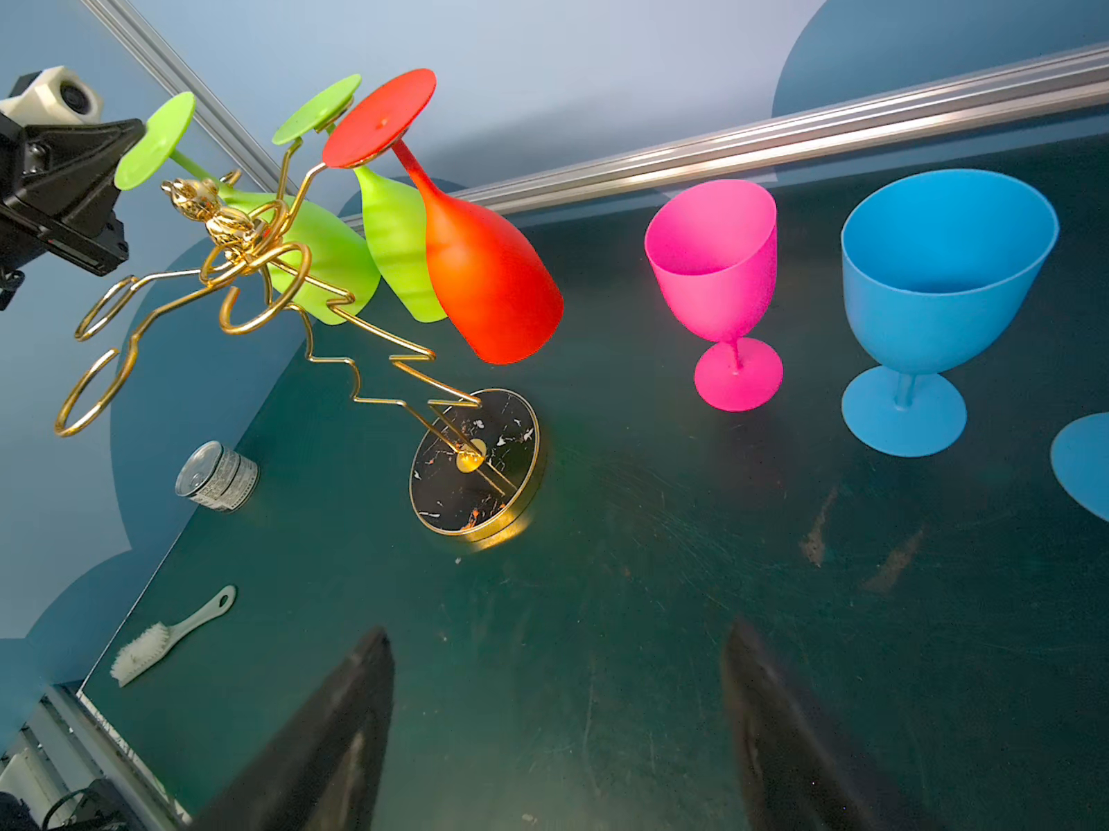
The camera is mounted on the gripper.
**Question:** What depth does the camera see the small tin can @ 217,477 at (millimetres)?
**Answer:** 616 millimetres

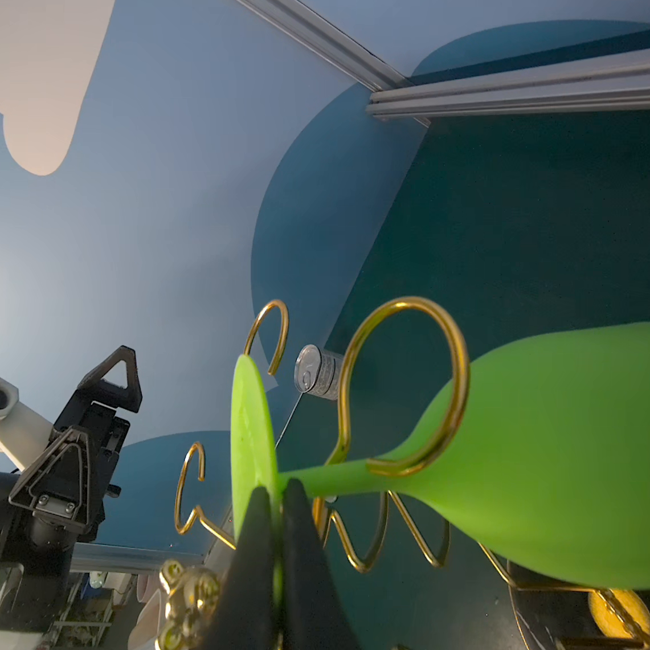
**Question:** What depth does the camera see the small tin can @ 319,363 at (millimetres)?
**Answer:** 608 millimetres

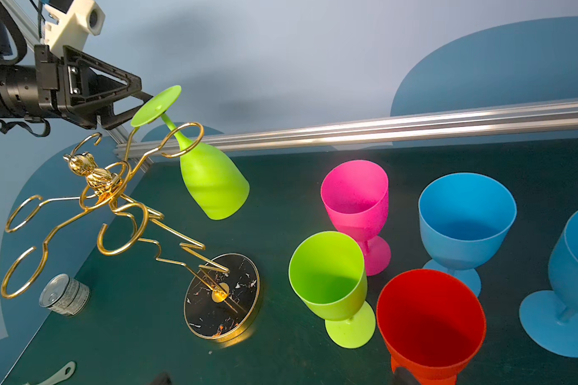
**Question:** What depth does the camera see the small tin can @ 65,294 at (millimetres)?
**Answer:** 629 millimetres

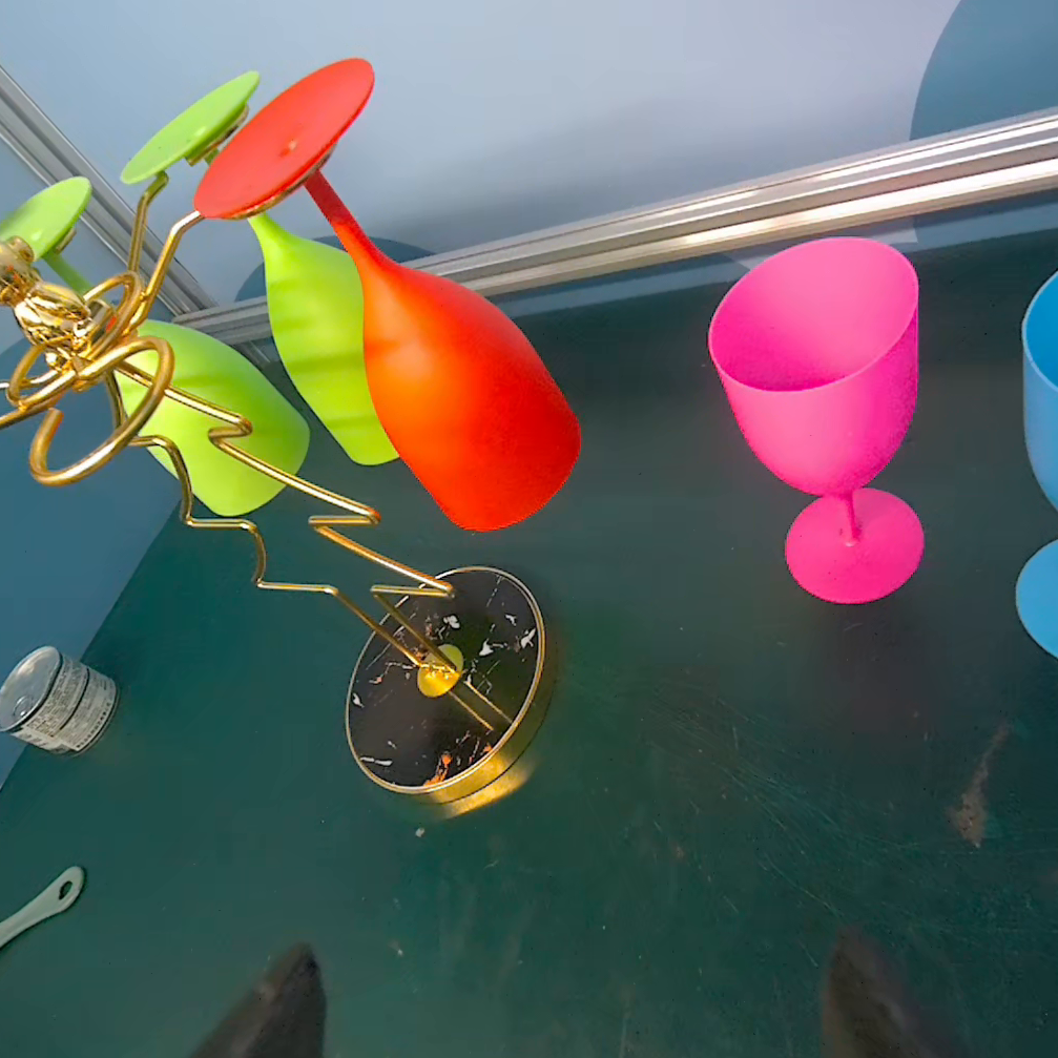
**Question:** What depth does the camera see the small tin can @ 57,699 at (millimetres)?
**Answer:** 613 millimetres

